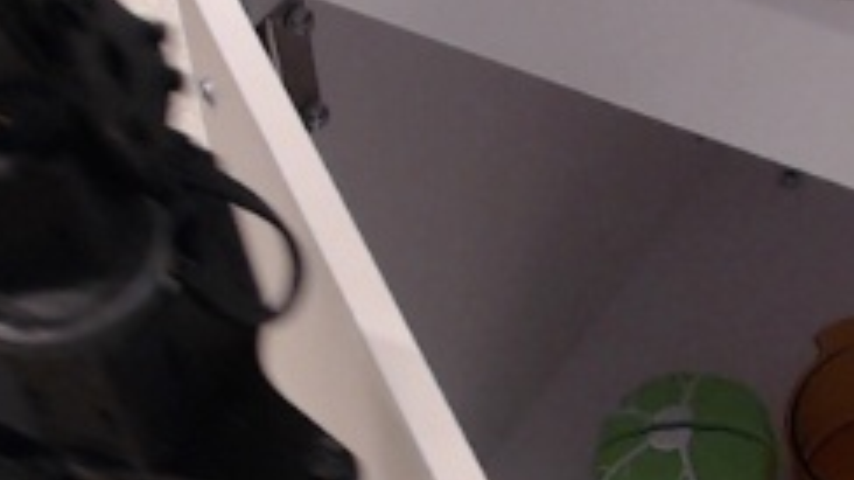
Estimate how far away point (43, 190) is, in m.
0.363
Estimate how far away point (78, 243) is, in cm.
37.3
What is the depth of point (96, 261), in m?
0.376
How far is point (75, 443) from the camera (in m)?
0.417
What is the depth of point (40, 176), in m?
0.360
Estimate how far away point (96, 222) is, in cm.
37.0
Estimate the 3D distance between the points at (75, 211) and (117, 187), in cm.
1.4
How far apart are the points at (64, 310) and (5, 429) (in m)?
0.072
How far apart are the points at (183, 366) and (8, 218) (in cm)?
5.7
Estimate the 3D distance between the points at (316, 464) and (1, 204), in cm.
8.1
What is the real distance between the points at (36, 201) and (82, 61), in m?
0.034
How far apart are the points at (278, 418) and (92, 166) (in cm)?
7.2
